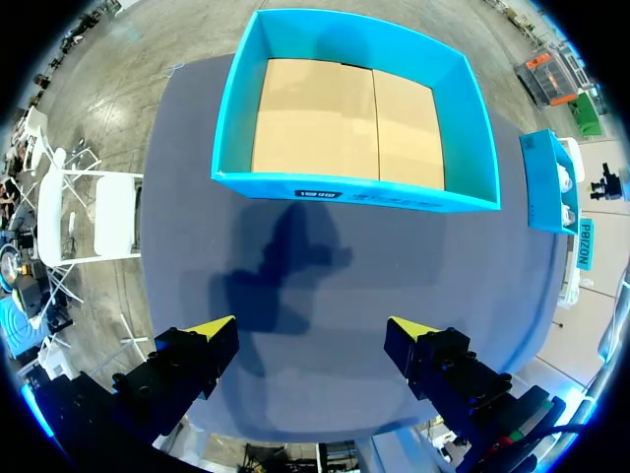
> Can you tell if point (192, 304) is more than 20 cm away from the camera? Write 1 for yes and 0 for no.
1
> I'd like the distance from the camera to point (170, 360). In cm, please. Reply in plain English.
Point (170, 360) sits about 5.8 cm away.
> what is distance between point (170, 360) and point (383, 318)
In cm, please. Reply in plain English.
Straight line: 36.3 cm.
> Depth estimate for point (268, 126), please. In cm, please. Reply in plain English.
It's 30.4 cm away.
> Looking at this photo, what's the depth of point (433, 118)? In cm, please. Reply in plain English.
The depth is 32.3 cm.
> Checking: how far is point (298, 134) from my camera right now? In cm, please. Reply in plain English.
31.0 cm.
